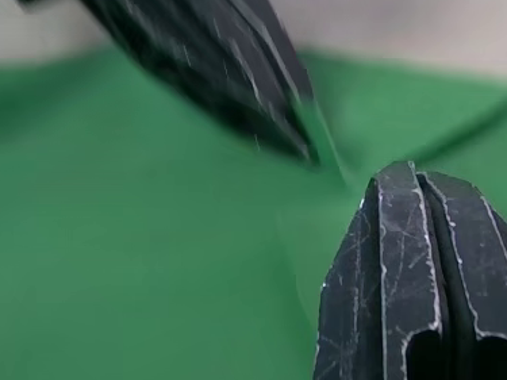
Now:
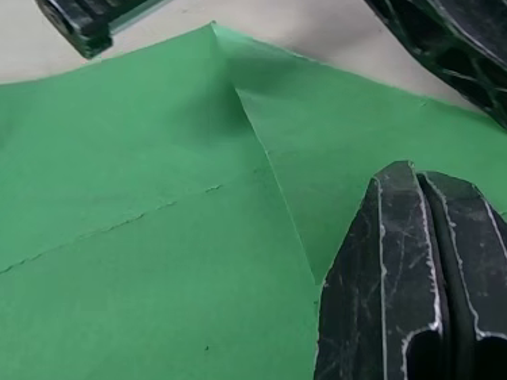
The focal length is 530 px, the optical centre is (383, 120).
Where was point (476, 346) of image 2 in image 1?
on the gripper
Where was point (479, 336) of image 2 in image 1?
on the gripper
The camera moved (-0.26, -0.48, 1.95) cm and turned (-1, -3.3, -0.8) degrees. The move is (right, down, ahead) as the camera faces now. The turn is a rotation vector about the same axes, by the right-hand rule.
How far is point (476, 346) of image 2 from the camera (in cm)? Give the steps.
Same point in image 1: it moves with the camera, so can't triangulate
Depth by eye ≈ 5.8 cm
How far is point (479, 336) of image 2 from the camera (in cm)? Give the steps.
Same point in image 1: it moves with the camera, so can't triangulate
Depth by eye ≈ 5.8 cm
